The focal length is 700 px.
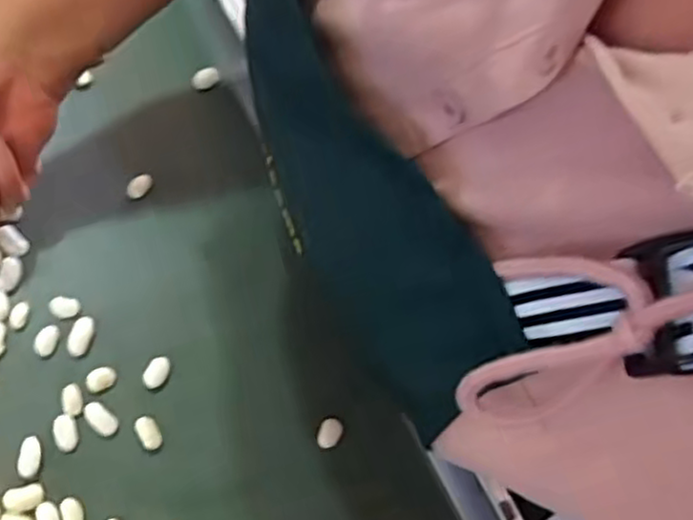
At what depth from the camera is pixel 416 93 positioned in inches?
10.77

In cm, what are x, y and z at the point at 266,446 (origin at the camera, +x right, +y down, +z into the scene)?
(-5.3, 12.2, 44.5)

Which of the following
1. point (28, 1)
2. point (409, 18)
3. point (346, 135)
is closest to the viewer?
point (409, 18)

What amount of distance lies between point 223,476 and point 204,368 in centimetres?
7.2

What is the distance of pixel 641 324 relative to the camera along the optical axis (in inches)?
8.62

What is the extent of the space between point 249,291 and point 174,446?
0.119 m

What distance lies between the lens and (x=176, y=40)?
0.535 meters

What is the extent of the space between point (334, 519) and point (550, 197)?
0.898 ft

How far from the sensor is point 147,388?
427 mm

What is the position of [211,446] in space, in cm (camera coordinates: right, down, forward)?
(-8.7, 11.9, 43.0)

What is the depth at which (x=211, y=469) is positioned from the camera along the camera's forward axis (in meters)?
0.424

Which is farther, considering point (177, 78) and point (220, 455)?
point (177, 78)

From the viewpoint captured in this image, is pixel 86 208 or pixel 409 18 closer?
pixel 409 18

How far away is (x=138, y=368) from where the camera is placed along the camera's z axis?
43.1 cm

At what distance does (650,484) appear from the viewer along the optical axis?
0.243 meters

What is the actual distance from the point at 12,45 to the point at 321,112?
0.185 metres

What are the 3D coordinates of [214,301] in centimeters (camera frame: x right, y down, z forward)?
(-9.1, 2.8, 46.8)

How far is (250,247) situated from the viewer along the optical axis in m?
0.489

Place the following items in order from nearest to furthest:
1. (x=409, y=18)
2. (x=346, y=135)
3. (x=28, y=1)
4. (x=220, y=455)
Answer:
(x=409, y=18) → (x=346, y=135) → (x=28, y=1) → (x=220, y=455)

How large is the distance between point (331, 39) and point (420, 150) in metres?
0.054

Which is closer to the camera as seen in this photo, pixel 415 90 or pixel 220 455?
pixel 415 90

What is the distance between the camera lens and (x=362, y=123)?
300 mm

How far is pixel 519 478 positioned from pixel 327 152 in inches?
6.39
